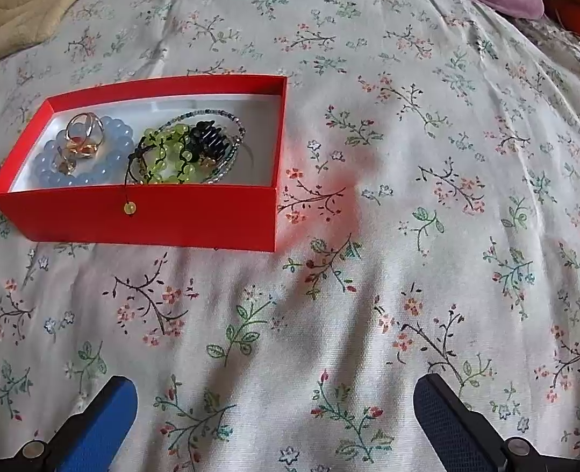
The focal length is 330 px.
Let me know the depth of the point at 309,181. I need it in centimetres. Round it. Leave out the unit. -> 22
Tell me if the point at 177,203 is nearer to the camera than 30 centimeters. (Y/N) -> Y
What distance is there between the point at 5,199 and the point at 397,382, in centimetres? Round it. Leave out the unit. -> 24
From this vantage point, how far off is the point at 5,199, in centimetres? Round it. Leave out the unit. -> 14
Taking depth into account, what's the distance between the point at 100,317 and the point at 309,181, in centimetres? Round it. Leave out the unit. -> 16
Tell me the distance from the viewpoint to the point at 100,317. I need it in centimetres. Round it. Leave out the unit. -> 16
